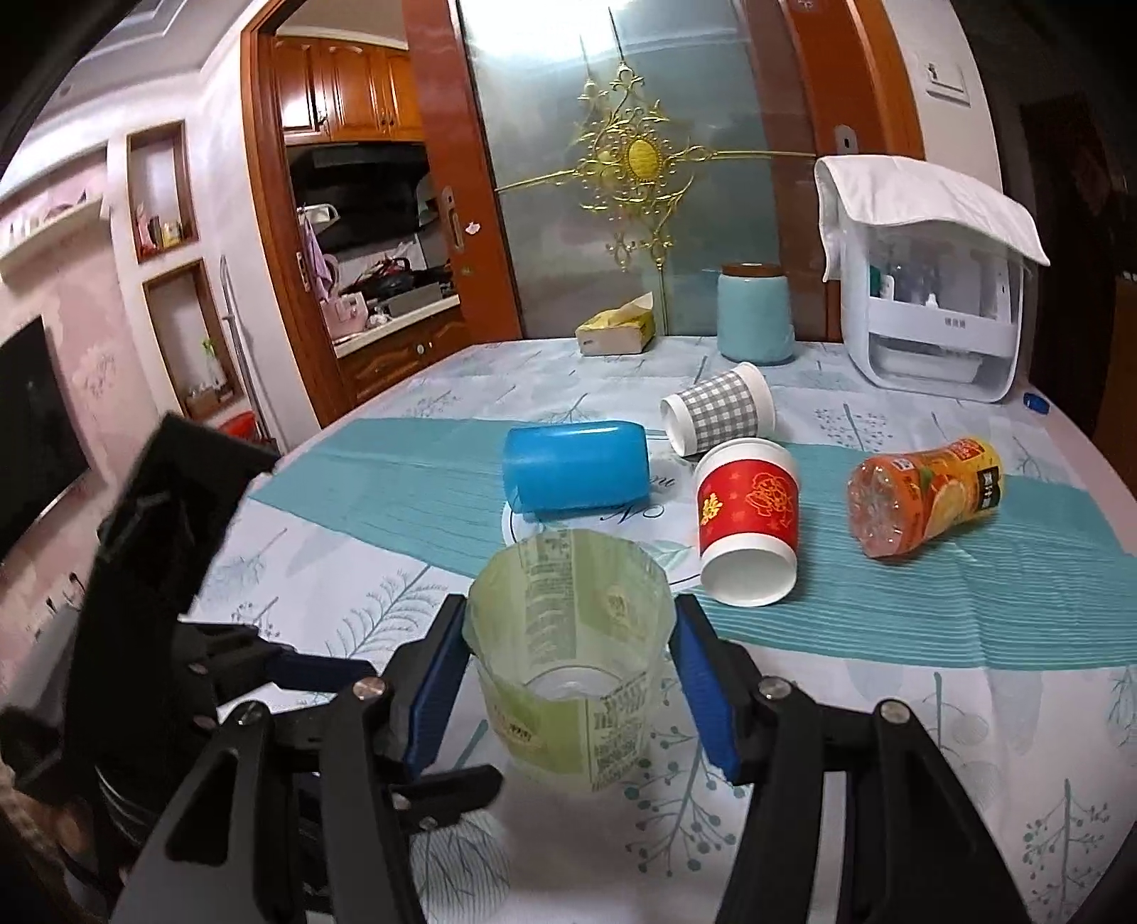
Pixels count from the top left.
- Determine the physical width of the blue cup near 562,466.
[1] 6.2 centimetres [2] 3.6 centimetres
- 1
- How long is the blue cup near 562,466?
[1] 34.4 centimetres [2] 10.0 centimetres [3] 15.1 centimetres [4] 22.8 centimetres
- 2
